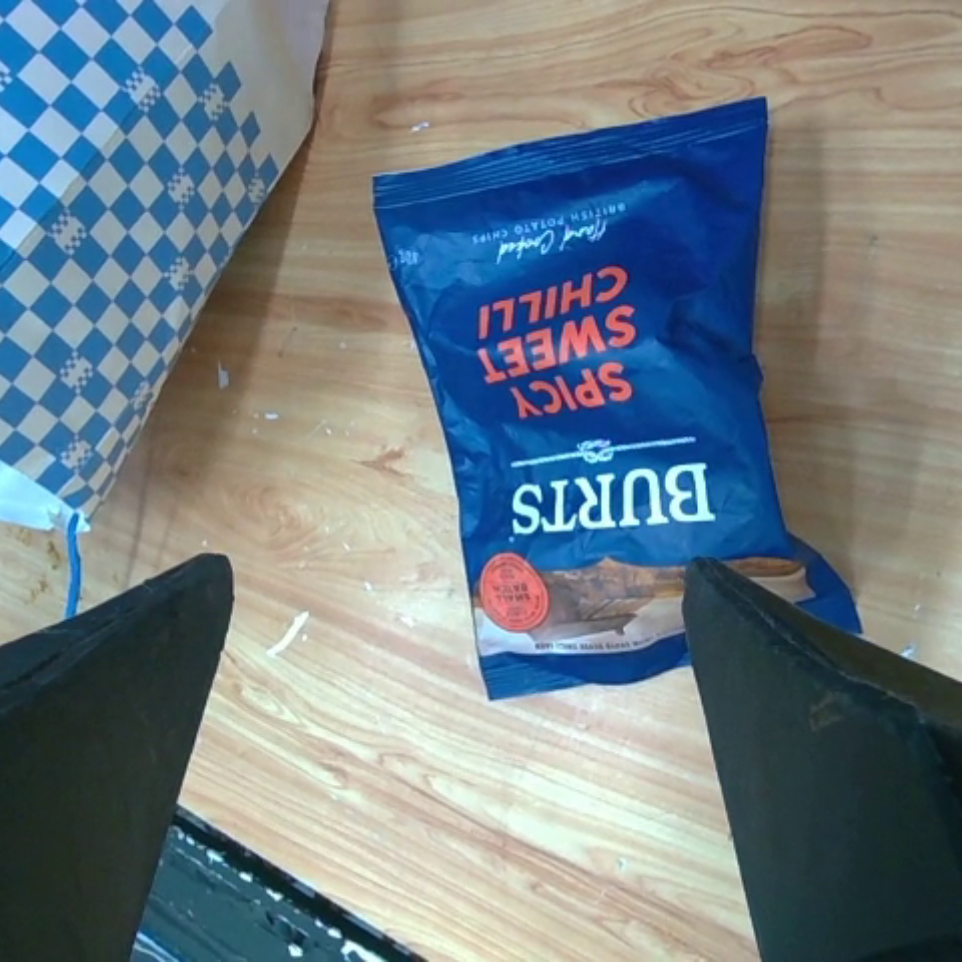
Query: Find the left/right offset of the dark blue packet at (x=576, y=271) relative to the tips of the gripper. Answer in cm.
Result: 3.5 cm to the right.
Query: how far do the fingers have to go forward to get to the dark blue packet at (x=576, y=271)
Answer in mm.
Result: About 133 mm.
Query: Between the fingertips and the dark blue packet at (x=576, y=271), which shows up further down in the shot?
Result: The fingertips.
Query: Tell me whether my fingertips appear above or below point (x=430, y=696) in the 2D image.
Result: Above.
